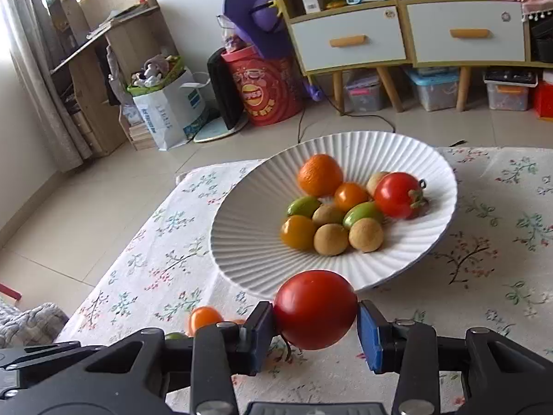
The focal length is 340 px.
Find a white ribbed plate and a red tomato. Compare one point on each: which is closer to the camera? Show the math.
White ribbed plate: pixel (249, 254), depth ≈ 27.3 cm
Red tomato: pixel (316, 306), depth ≈ 13.5 cm
Depths: 13.5 < 27.3
Answer: red tomato
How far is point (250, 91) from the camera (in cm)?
127.2
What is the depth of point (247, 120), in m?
1.42
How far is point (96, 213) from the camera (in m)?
1.29
